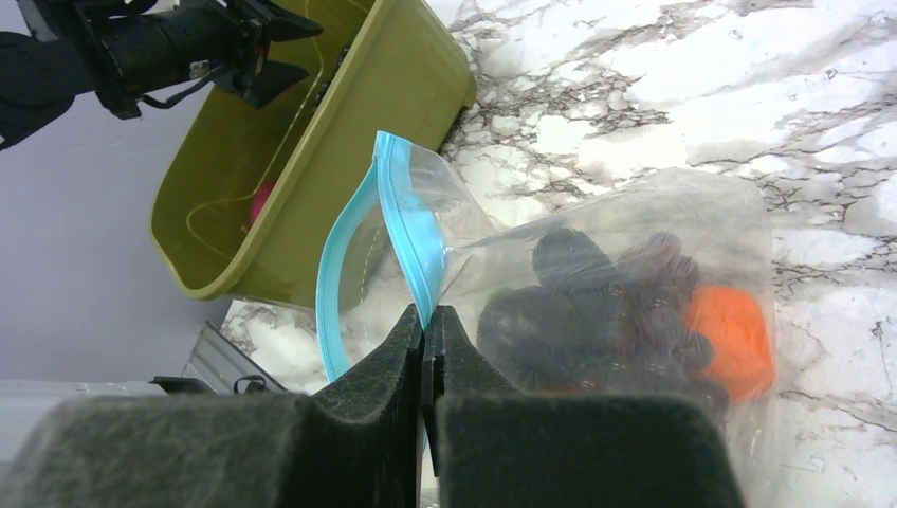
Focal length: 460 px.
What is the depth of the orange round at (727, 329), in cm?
26.5
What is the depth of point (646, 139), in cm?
38.0
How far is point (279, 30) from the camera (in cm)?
42.1
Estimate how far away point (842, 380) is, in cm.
26.2
